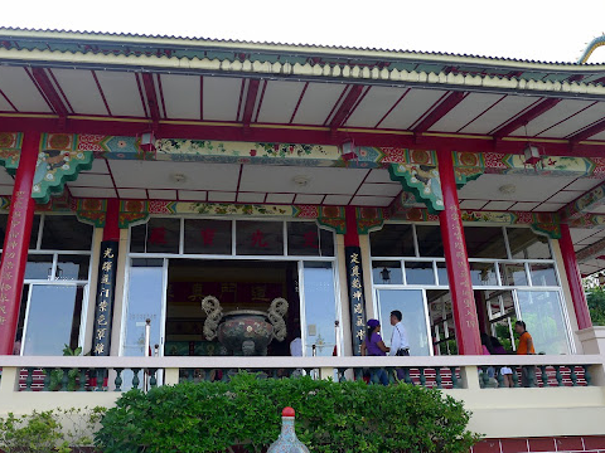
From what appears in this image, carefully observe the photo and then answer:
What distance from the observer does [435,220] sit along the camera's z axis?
31.5ft

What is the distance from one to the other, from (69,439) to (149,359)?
0.86m

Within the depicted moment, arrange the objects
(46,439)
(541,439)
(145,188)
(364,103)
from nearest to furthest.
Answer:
(46,439)
(541,439)
(364,103)
(145,188)

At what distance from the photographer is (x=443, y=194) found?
7120 mm

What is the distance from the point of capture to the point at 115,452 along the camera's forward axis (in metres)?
3.93

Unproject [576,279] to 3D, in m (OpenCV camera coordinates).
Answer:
(4.74, 0.93, 9.88)

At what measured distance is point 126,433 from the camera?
12.9 ft

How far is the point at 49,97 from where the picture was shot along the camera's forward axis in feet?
19.9

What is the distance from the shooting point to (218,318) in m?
6.78

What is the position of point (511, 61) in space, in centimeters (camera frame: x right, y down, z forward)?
(246, -196, 670)

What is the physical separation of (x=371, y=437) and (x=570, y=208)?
7.00 m

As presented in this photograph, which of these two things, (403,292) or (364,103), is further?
(403,292)

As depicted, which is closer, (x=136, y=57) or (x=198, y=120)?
(x=136, y=57)

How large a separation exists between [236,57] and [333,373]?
3.55 meters

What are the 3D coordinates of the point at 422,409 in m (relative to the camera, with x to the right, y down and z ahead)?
(0.96, 1.46, 4.46)

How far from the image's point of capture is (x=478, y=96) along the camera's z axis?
6475 mm

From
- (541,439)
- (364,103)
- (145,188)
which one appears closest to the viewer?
(541,439)

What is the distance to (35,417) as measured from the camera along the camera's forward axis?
418 cm

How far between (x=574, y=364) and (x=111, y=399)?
14.0 ft

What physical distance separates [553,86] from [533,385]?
3.15 m

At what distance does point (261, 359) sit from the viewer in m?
4.81

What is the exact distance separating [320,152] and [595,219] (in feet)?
19.1
